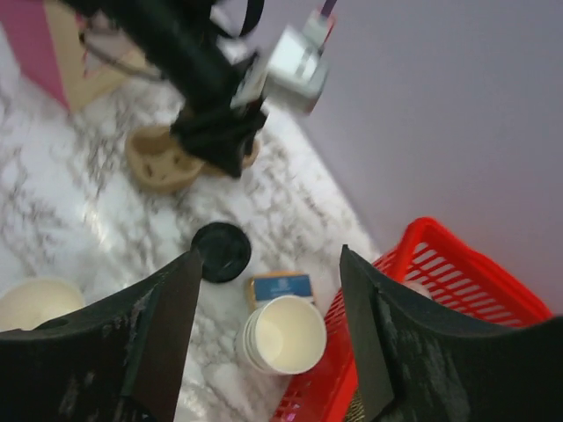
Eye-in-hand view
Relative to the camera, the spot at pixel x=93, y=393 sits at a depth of 6.6 cm.
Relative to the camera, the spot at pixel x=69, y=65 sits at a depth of 49.9 cm.
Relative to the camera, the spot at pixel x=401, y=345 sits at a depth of 7.4 cm.
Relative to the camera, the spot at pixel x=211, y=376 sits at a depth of 50.1 cm.
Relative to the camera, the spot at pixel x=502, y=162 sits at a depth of 46.4 cm.
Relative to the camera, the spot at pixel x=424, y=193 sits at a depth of 58.1 cm.
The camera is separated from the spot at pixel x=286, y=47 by 25.4 cm.
